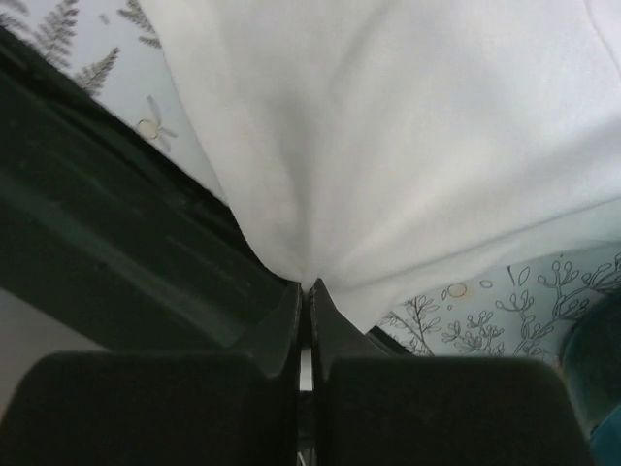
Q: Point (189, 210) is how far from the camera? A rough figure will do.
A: 18 cm
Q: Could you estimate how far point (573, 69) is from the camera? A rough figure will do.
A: 13 cm
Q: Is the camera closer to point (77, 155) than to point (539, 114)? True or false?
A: false
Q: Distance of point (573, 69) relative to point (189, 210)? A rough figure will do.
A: 16 cm
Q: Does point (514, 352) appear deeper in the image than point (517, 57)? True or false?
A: true
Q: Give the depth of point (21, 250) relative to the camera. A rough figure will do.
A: 20 cm
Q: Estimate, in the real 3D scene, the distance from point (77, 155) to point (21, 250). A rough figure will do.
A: 7 cm
